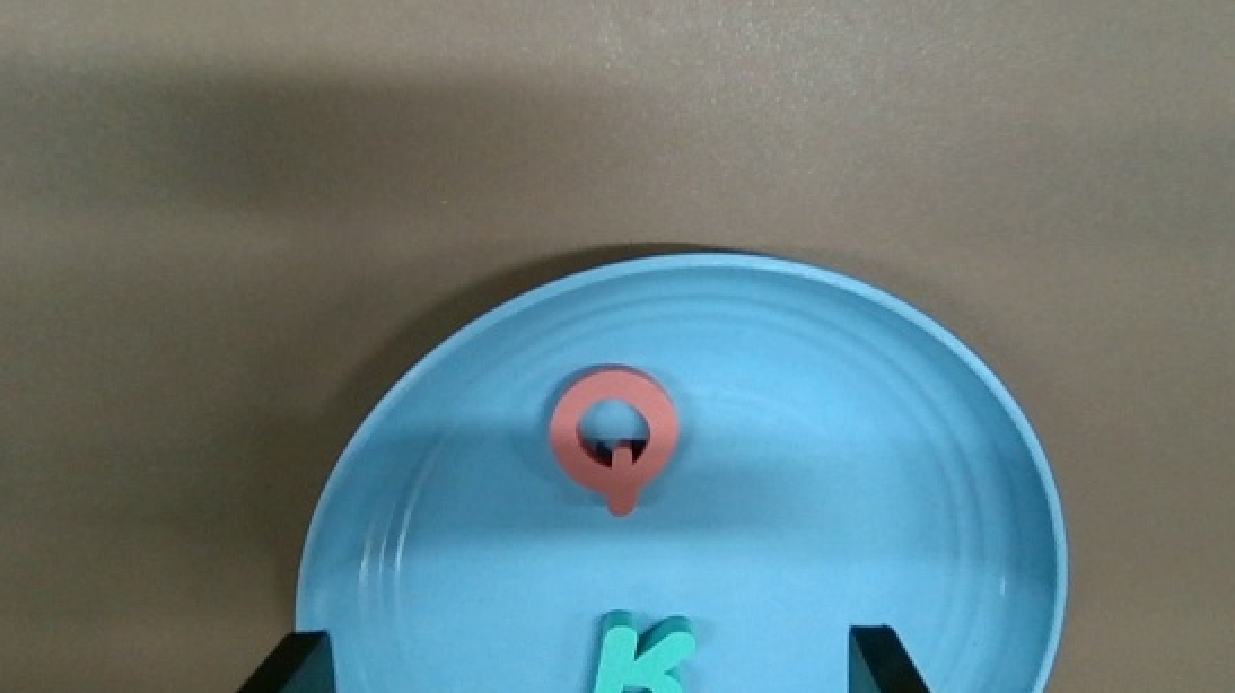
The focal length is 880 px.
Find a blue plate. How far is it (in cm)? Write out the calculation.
Location: (895, 454)
Edge pixels: (303, 556), (1066, 556)
Size in the image = 1066 - 303 = 763 px
Physical size ≈ 19.1 cm
Distance from the camera = focal length · physical size / size in the image = 880 · 19.1 / 763 = 22.0 cm
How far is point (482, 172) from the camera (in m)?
0.212
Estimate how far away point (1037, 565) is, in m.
0.231
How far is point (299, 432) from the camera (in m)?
0.224
